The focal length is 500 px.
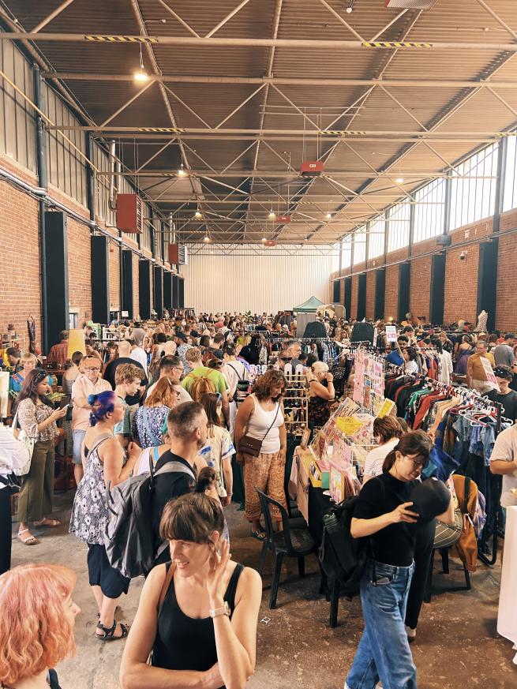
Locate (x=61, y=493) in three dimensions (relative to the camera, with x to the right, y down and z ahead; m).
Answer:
(-2.31, 1.76, 5.87)

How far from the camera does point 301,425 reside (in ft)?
20.5

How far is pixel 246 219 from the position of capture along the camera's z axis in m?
26.6

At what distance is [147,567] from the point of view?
8.30ft

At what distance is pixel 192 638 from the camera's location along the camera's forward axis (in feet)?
5.32

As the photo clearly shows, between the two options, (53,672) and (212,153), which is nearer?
(53,672)

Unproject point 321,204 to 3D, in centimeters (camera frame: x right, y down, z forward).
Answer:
(299, -664, 2359)

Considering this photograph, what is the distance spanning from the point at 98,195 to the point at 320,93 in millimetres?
7216

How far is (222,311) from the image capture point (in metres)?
37.5

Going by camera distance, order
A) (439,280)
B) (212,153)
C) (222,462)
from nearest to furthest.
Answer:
1. (222,462)
2. (212,153)
3. (439,280)

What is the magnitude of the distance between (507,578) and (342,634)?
1.16 meters

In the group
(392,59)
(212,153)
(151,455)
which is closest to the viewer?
(151,455)

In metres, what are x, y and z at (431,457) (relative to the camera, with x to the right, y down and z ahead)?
(1.08, 0.71, 3.13)

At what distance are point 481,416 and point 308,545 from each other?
208cm

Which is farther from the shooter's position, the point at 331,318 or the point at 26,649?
the point at 331,318

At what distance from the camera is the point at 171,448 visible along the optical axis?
267cm

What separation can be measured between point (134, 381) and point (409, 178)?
12994 mm

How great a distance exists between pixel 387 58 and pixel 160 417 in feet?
29.4

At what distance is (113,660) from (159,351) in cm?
492

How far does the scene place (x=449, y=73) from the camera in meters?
10.5

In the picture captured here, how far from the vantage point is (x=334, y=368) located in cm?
987

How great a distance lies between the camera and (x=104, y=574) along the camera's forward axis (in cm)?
321

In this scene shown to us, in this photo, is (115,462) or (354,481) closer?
(115,462)
